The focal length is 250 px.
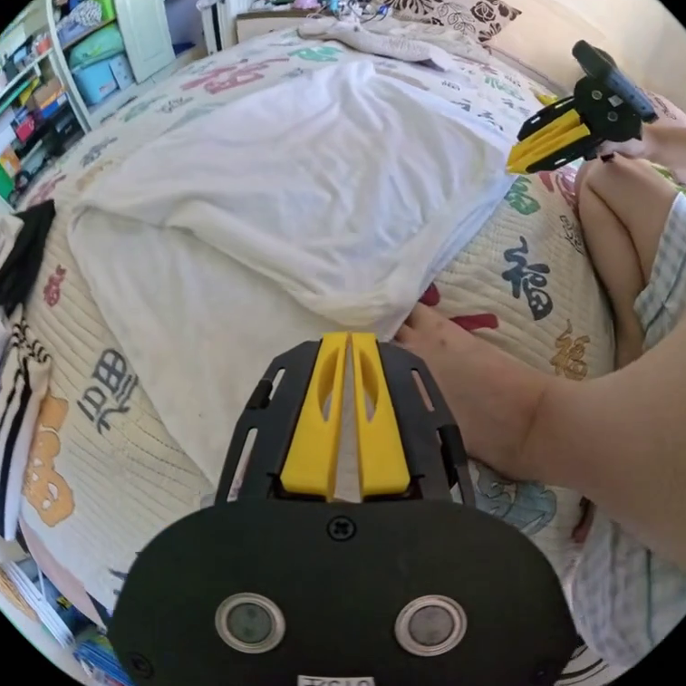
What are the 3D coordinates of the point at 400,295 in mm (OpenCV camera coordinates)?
(53, -43, 228)

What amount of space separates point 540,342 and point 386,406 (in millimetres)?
279

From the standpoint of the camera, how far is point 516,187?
0.289 m

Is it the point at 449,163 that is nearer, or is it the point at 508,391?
the point at 508,391

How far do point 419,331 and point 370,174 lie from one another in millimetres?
192

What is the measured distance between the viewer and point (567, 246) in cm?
28.4

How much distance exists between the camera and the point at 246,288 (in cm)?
21.4

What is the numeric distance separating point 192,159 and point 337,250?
24.9cm

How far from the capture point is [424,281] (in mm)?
246

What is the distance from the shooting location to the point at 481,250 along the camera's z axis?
256 mm

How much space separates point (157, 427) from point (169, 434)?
0.015m

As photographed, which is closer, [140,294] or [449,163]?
[140,294]

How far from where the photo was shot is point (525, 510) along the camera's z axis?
22.4cm

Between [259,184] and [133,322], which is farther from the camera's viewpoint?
[259,184]

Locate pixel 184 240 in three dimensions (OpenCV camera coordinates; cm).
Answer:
(-15.9, -9.9, 21.2)

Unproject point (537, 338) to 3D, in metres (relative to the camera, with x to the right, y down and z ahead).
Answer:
(0.232, -0.003, 0.252)

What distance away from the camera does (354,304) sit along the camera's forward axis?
0.221 metres

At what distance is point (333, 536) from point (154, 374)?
0.211 meters

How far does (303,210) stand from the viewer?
0.786ft

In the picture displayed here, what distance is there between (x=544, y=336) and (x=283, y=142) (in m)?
0.410

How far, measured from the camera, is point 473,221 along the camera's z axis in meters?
0.260
